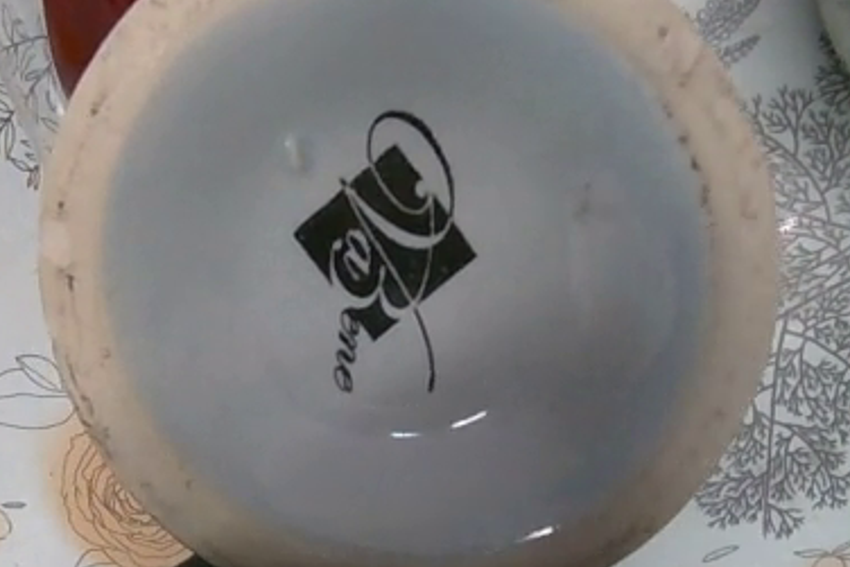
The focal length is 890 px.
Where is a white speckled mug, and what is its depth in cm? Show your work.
Pixel: (410, 206)
Edge pixels: (44, 255), (776, 255)
Span in the image = 776 − 44 = 732 px
Actual span ≈ 6.5 cm
Depth = focal length × actual span / span in the image = 890 × 6.5 / 732 = 7.9 cm
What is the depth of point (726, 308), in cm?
8.0
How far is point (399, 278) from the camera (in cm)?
8.1
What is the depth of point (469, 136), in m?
0.078
